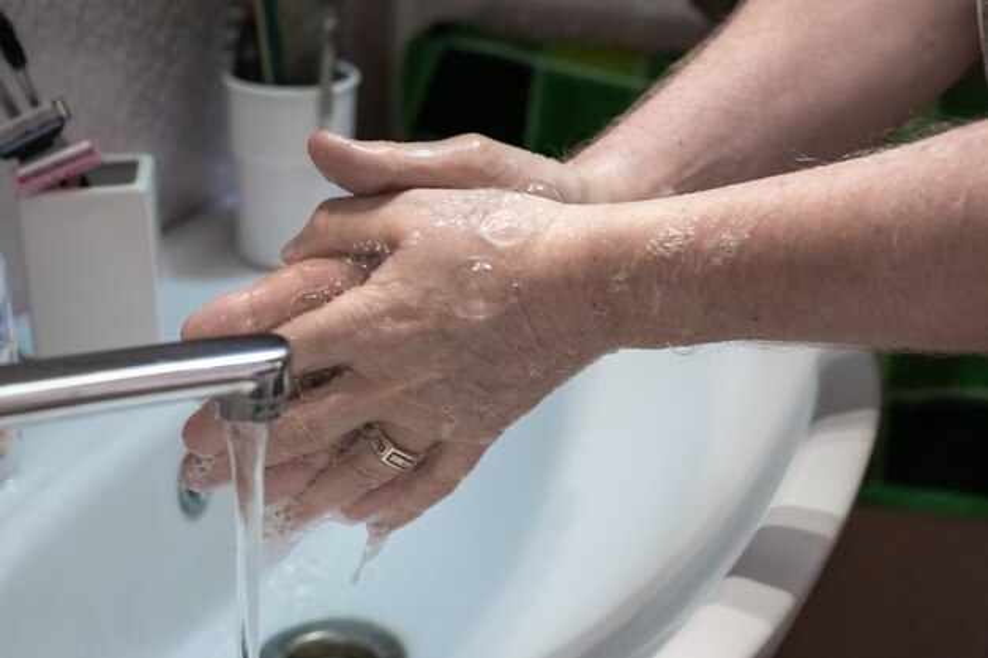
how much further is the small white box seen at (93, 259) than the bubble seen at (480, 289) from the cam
14.1 centimeters.
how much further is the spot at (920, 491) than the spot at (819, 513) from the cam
33.6 centimeters.
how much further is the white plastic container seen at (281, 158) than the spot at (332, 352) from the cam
27.5 centimeters.
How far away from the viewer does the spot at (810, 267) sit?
68.7 centimeters.
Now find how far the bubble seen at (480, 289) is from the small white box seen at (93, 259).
23.1 centimeters.
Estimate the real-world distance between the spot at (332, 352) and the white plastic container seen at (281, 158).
29.8 centimeters.
